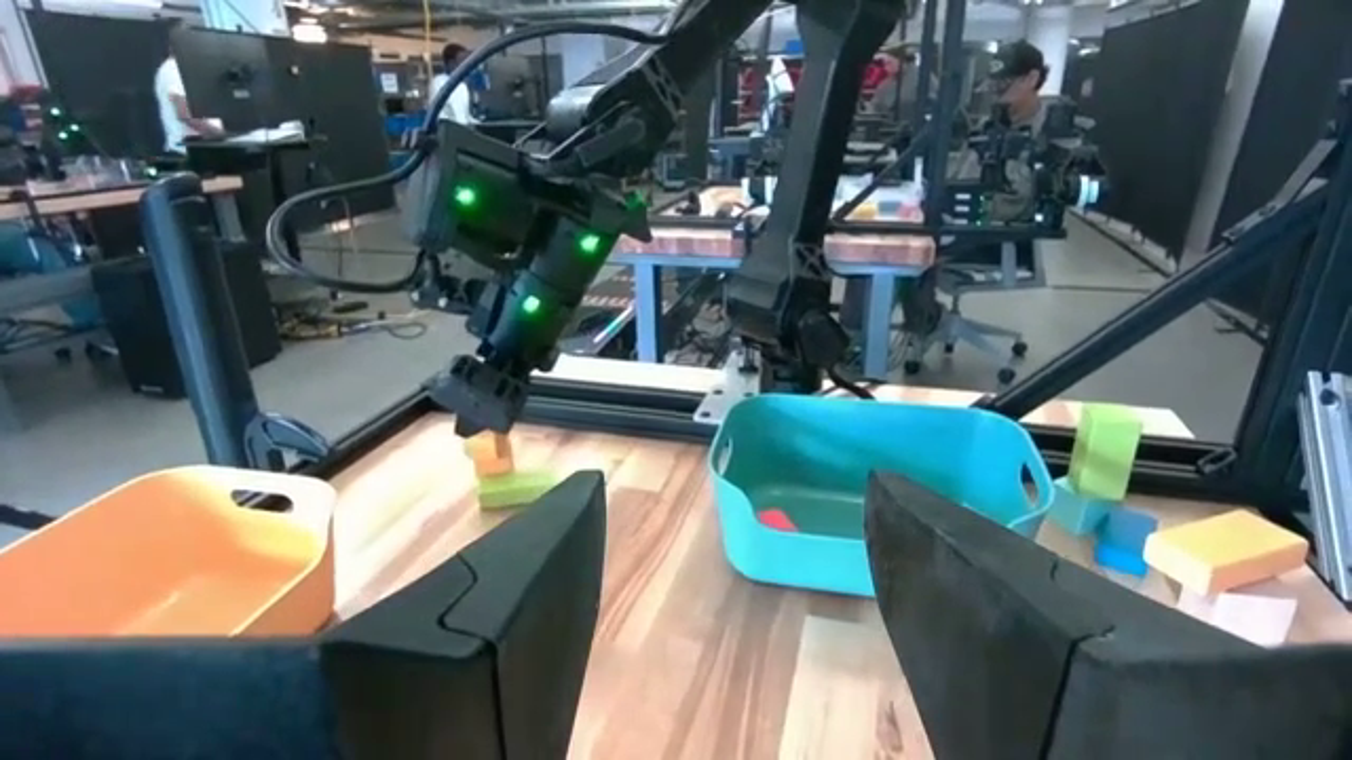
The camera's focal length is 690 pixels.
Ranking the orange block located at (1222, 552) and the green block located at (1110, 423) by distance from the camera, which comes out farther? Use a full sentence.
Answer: Between the orange block located at (1222, 552) and the green block located at (1110, 423), the greater distance from the camera belongs to the green block.
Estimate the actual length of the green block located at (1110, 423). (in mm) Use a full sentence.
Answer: Tip to tip, the green block located at (1110, 423) measures about 65 millimetres.
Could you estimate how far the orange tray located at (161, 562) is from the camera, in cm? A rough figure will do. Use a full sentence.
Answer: The z-distance from the camera to the orange tray located at (161, 562) is 43 centimetres.
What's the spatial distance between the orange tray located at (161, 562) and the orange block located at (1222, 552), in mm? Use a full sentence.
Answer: The orange block located at (1222, 552) lies at a distance from the orange tray located at (161, 562) of about 583 millimetres.
